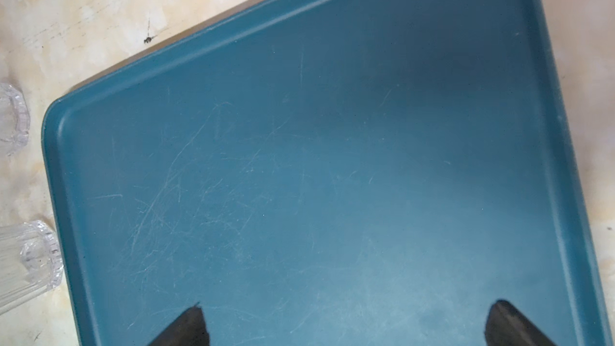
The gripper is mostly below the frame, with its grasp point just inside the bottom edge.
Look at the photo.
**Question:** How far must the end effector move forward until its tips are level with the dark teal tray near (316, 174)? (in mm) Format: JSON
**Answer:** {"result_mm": 101}

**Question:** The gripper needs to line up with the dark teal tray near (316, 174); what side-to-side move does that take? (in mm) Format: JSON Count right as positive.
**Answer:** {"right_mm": -20}

